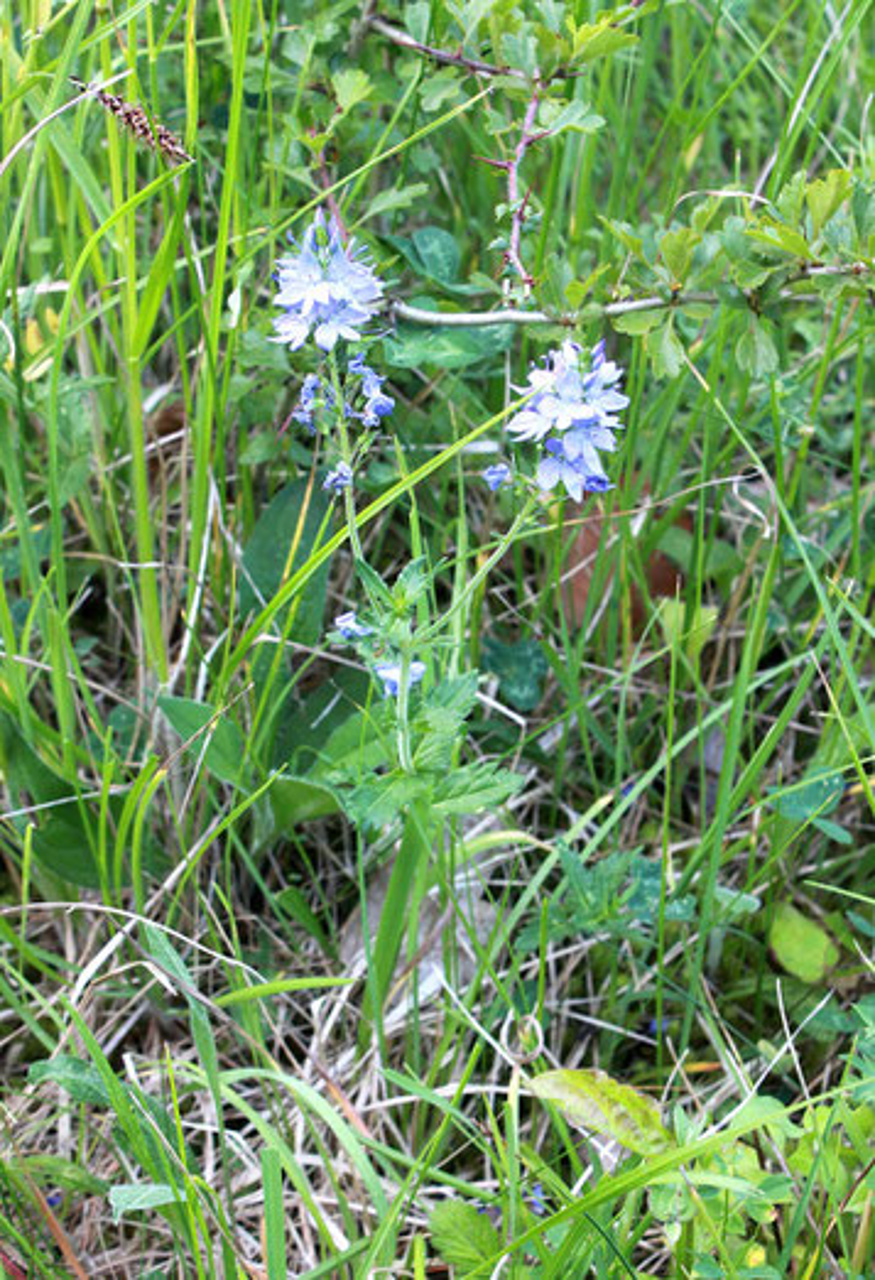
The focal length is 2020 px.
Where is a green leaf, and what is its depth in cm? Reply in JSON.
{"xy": [287, 557], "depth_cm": 50.6}
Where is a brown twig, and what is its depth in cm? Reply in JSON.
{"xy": [515, 187], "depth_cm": 45.5}
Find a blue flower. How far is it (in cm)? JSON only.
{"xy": [324, 288], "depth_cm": 40.2}
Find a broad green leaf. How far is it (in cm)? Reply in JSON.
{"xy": [606, 1109], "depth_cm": 41.7}
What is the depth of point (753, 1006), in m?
0.50
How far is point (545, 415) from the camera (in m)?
0.40
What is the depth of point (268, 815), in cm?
48.7
